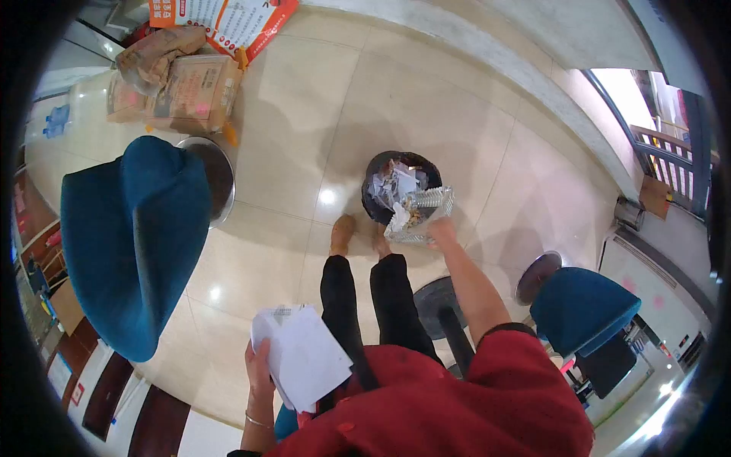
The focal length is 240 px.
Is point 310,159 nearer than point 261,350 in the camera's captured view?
No

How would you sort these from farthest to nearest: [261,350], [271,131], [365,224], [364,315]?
[365,224], [271,131], [364,315], [261,350]

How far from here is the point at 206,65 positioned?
0.591m

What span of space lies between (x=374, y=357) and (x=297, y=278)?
0.805m

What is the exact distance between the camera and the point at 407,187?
2.637 ft

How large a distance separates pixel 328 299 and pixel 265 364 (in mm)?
409

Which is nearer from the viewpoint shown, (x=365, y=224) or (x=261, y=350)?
(x=261, y=350)

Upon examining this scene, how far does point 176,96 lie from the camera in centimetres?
59.9

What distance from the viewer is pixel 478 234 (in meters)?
1.157

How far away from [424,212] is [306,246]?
643 millimetres

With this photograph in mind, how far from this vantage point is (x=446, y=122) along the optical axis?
3.008ft

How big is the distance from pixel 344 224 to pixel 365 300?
36.2 cm

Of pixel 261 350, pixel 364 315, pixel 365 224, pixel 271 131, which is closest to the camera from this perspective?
pixel 261 350

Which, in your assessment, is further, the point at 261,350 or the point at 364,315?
the point at 364,315

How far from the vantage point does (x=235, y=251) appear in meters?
1.130

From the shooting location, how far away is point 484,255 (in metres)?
1.207

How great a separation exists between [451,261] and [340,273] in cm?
50.7

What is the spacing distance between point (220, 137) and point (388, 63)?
30.59 inches

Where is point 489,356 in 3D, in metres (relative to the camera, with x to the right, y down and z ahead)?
(0.143, 0.160, 0.219)

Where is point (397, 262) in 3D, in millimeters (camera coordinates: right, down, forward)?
(102, 144, 849)

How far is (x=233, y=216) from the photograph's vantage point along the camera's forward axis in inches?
41.69

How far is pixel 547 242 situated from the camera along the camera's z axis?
122.4 cm

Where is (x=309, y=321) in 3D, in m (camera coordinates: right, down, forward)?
(-0.108, 0.176, 0.382)
